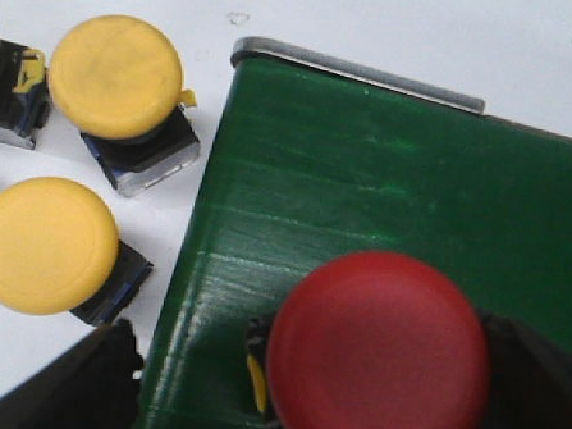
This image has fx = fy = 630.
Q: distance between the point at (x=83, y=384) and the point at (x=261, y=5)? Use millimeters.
Roughly 215 millimeters.
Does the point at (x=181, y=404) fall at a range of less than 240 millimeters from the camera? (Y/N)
Y.
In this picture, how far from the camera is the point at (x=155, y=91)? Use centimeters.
Roughly 18.5 centimeters.
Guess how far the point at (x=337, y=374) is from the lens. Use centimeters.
Roughly 10.3 centimeters.
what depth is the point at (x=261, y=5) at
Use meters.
Roughly 0.277 meters.
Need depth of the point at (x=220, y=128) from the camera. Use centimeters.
Roughly 19.7 centimeters.
